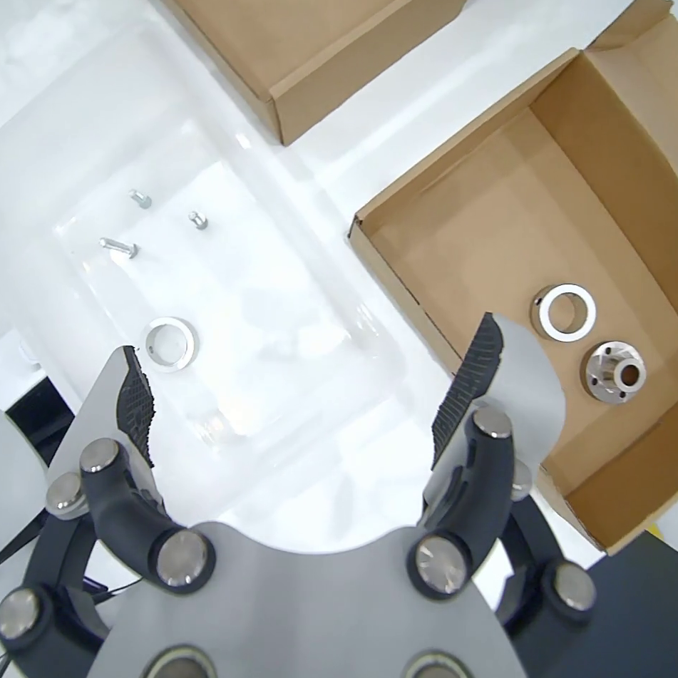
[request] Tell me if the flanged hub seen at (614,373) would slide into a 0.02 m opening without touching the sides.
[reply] nope
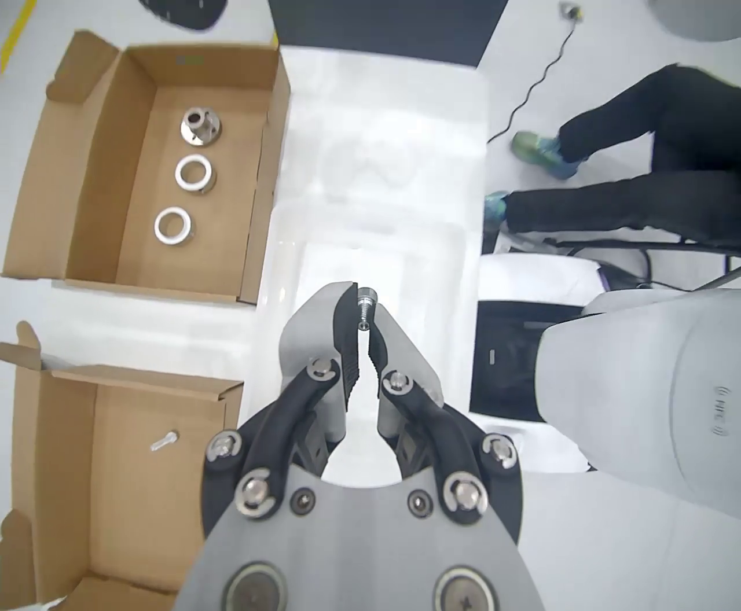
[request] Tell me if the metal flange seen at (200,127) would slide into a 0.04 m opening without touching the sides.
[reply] nope
